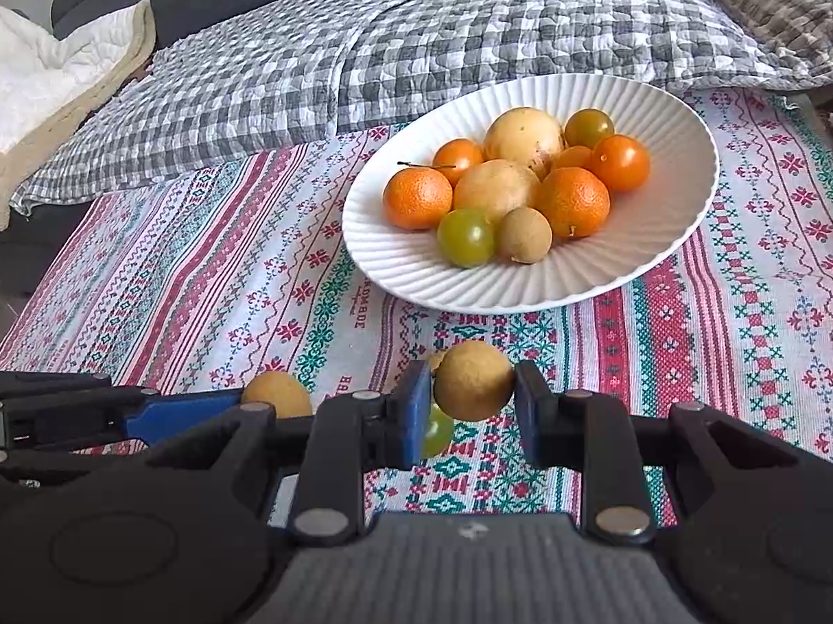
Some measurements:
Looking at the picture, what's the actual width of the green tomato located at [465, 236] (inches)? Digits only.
1.1
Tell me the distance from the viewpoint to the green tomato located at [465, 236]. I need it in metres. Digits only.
0.246
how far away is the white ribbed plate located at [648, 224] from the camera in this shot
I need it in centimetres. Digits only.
23.5
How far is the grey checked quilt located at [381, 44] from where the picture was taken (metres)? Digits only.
0.437
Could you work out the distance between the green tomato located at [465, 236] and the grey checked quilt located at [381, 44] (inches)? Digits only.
10.9
